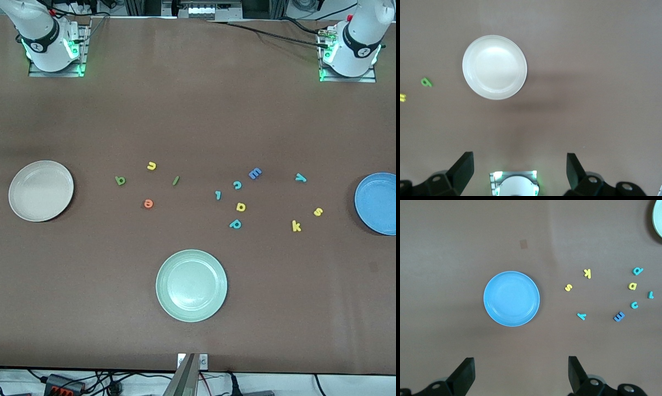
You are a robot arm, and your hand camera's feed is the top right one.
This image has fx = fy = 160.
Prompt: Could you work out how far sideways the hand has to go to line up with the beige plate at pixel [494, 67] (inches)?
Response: It's 4.1 inches left.

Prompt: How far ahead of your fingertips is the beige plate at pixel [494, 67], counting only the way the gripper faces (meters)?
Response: Close to 0.359 meters.

